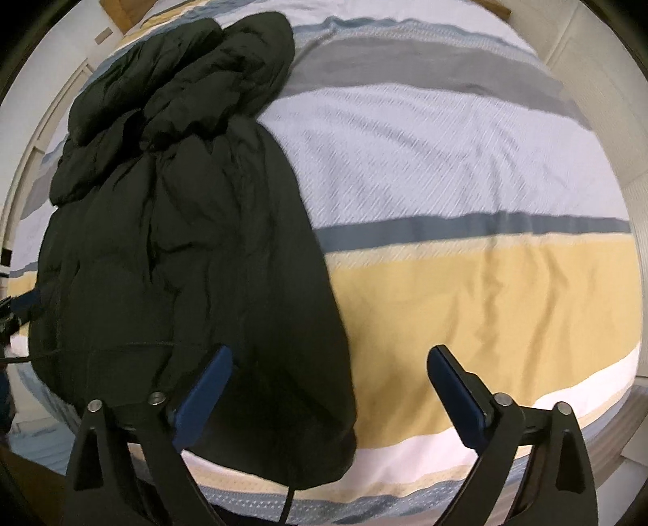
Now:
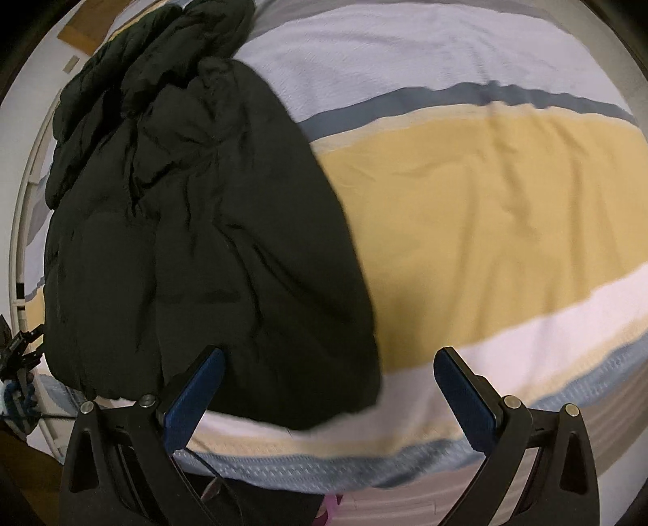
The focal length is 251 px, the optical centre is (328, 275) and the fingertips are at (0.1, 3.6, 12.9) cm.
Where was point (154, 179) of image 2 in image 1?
[173, 250]
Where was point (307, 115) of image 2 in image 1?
[326, 222]
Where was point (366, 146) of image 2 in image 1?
[373, 273]
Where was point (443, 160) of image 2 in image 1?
[436, 292]
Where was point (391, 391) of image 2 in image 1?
[357, 460]
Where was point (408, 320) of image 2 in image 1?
[379, 415]
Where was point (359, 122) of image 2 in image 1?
[371, 243]
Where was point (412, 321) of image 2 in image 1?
[382, 416]
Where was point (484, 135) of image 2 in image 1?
[478, 269]
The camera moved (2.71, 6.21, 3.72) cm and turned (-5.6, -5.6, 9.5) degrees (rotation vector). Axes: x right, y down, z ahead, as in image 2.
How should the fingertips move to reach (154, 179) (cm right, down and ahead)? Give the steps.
Same point in image 1: (173, 250)
Lens distortion: too large to triangulate
Depth: about 16.2 cm
Right of the camera: about -14.7 cm
Down from the camera: about -8.1 cm
From the fingertips = (right, down, depth) - fingertips = (-14.7, -8.1, 16.2) - (0.1, 3.6, 12.9) = (-14.8, -11.7, 3.3) cm
Between the fingers? no
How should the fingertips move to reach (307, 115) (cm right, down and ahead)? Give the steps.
Same point in image 1: (326, 222)
Lens distortion: too large to triangulate
Depth: about 16.7 cm
Right of the camera: about -1.6 cm
Down from the camera: about -12.6 cm
From the fingertips = (right, down, depth) - fingertips = (-1.6, -12.6, 16.7) - (0.1, 3.6, 12.9) = (-1.7, -16.2, 3.8) cm
Between the fingers? no
